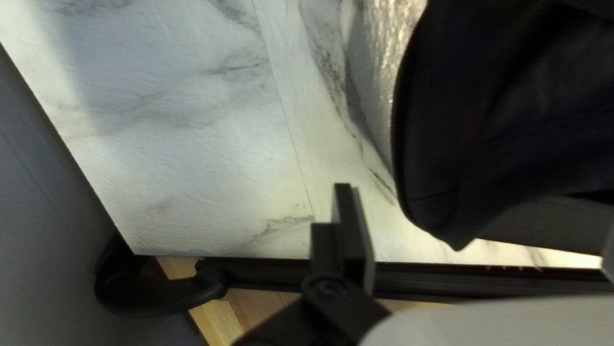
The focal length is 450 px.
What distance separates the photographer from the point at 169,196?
0.301m

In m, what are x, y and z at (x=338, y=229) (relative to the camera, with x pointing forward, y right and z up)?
(0.117, 0.008, -0.015)

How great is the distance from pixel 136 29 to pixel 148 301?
0.619ft

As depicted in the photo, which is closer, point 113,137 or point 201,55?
point 201,55

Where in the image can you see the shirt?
(468, 153)

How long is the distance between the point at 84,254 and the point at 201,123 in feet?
0.561

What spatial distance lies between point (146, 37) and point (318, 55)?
3.49 inches

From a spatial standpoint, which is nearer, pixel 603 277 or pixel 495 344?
pixel 495 344

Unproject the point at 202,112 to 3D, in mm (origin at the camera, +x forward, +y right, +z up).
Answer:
(252, -58, 33)

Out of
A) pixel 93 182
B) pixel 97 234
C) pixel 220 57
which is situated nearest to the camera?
pixel 220 57

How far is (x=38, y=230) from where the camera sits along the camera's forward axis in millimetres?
309

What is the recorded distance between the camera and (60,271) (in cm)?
32.5

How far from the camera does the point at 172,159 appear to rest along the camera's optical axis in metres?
0.279

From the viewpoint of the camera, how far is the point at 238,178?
27.6 centimetres

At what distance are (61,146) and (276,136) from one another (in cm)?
16.1

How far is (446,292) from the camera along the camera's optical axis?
0.907 ft

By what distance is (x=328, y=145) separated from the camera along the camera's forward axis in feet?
0.808

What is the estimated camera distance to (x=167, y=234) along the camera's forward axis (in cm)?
32.7
